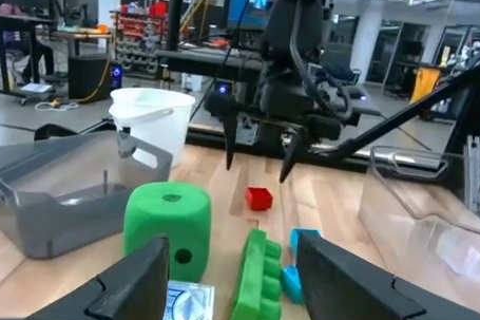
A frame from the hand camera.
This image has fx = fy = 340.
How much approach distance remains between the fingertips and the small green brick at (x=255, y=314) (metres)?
0.125m.
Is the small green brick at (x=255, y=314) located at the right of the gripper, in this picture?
Yes.
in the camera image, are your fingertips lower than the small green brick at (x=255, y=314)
No.
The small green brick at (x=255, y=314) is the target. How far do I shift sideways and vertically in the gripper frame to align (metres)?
0.029m right / 0.132m down.
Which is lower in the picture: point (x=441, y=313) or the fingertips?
Point (x=441, y=313).
